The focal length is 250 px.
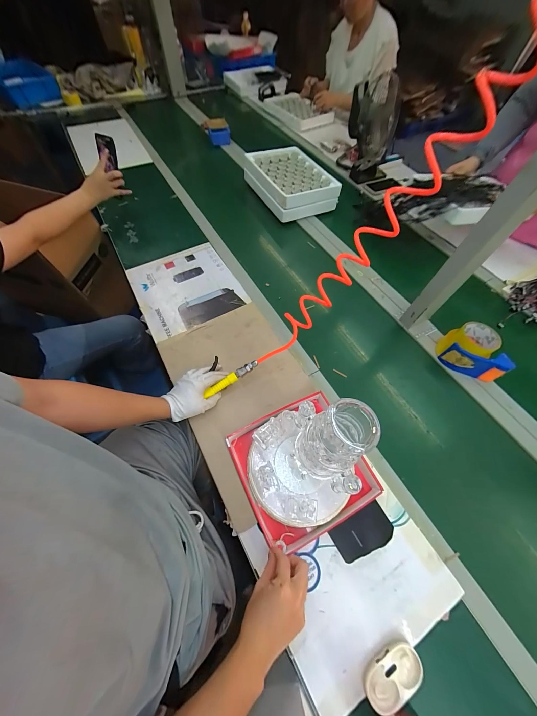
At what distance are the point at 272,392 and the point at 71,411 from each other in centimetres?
39.0

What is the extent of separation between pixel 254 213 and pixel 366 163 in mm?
511

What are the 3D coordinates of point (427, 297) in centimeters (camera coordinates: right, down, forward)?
(40.0, -15.1, 62.5)

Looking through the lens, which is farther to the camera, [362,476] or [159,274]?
[159,274]

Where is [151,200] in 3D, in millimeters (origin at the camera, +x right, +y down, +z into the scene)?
(-471, -631, 1001)

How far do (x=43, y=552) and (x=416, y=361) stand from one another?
0.804 metres

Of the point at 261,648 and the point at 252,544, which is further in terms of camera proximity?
the point at 252,544

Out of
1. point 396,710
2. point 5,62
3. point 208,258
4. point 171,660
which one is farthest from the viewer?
point 5,62

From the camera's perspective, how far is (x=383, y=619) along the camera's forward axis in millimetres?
424

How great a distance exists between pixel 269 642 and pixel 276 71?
2617mm

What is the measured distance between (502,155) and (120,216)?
140.4cm

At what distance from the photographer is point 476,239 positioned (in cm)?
48.4

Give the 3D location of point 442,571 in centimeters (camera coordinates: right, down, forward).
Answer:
(31.8, 39.1, 45.6)

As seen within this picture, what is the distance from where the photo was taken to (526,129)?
0.826 meters

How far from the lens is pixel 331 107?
1389 mm

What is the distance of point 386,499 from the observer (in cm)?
51.3

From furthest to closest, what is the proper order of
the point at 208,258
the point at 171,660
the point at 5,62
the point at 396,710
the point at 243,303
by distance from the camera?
the point at 5,62 > the point at 208,258 > the point at 243,303 > the point at 396,710 > the point at 171,660

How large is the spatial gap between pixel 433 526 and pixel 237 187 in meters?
1.357

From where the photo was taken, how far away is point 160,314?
72.3 cm

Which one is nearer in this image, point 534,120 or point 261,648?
point 261,648

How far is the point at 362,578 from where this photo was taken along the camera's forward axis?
1.482ft

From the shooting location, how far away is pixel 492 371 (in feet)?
1.997

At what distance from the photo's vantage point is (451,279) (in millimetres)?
567
